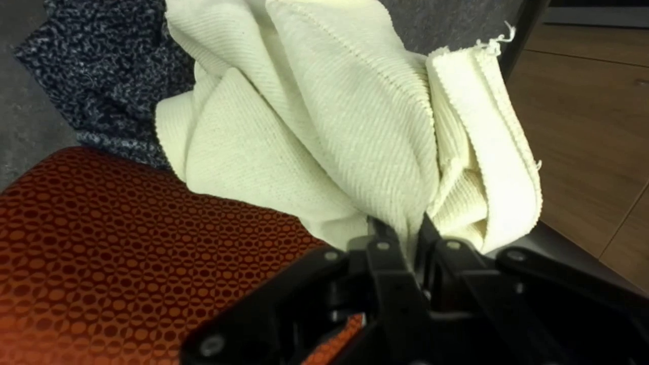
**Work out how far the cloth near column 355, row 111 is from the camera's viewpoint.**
15.6 centimeters

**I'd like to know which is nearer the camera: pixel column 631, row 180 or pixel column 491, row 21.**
pixel column 631, row 180

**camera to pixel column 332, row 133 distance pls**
15.5 centimeters

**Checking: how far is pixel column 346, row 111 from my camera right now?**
15.6 centimeters

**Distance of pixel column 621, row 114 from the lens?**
92.8 centimeters

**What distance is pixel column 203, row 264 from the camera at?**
48.9 centimeters

